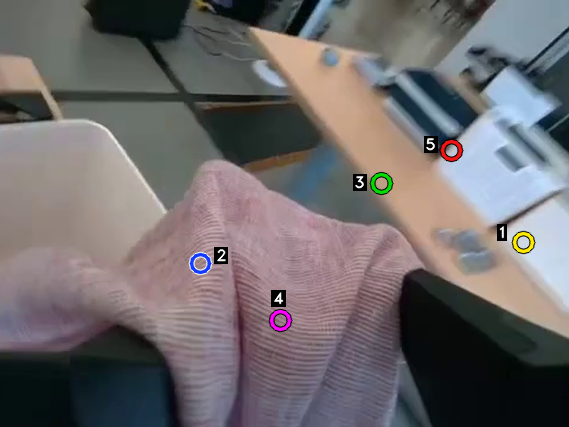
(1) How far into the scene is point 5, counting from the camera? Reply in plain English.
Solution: In this image, the depth of point 5 is roughly 111.5 cm.
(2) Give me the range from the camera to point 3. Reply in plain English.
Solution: The distance from the camera to point 3 is 94.3 cm.
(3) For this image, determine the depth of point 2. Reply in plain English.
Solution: Seen from the camera, point 2 lies at a depth of 8.3 cm.
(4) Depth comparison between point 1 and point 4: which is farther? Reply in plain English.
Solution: Looking at point 1 and point 4, the one further back is point 1.
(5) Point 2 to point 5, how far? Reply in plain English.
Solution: The segment joining point 2 and point 5 has a length of 116.2 cm.
